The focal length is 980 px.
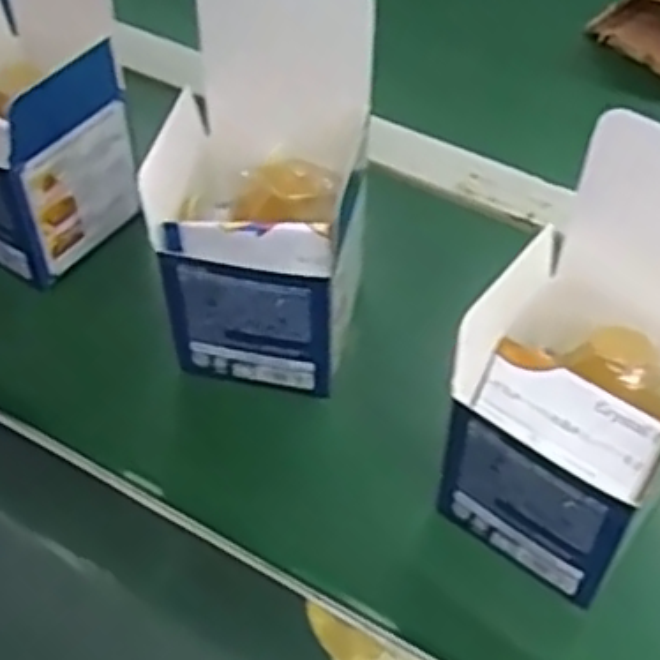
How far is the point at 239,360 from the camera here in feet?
1.64

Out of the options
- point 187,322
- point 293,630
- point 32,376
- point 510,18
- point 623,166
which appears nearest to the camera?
point 623,166

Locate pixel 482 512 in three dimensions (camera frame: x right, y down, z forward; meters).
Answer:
(0.068, 0.081, 0.442)

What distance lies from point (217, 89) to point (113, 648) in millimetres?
260

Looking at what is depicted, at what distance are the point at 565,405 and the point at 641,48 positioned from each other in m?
0.37

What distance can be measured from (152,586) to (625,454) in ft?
0.67

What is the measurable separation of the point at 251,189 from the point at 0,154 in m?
0.12

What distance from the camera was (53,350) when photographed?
56.1 cm

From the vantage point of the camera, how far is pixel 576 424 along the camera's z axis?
0.40 m

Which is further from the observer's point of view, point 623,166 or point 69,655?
point 69,655

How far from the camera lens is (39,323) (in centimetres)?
55.9

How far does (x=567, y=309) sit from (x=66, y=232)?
0.889 feet

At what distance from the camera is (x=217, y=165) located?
505 millimetres

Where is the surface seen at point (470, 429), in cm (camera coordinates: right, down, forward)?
(5.7, 4.0, 39.9)

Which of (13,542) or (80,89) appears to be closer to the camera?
(13,542)

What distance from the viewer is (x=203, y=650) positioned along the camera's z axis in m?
0.41

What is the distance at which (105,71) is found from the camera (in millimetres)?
501

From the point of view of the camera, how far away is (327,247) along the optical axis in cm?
44.0

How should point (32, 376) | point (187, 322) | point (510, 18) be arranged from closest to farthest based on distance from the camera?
point (187, 322), point (32, 376), point (510, 18)

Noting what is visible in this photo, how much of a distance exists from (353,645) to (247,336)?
15.1 cm

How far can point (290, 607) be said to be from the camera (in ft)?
1.40

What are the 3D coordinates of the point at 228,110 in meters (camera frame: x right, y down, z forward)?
(-0.051, -0.110, 0.487)

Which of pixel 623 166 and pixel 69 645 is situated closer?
pixel 623 166
